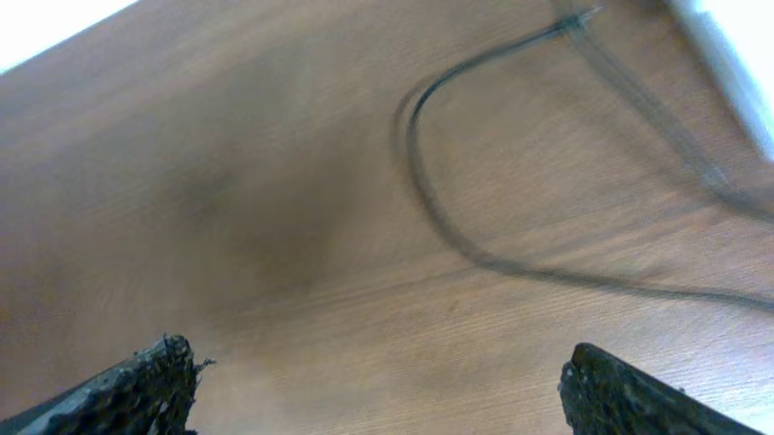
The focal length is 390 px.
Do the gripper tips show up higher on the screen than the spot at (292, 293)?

No.

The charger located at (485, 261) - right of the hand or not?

yes

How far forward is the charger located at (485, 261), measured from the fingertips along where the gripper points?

Around 166 millimetres forward.

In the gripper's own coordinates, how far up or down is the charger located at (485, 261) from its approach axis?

The gripper should go 72 millimetres down.

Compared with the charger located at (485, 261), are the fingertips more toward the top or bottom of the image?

The fingertips are closer to the bottom edge than the charger located at (485, 261).

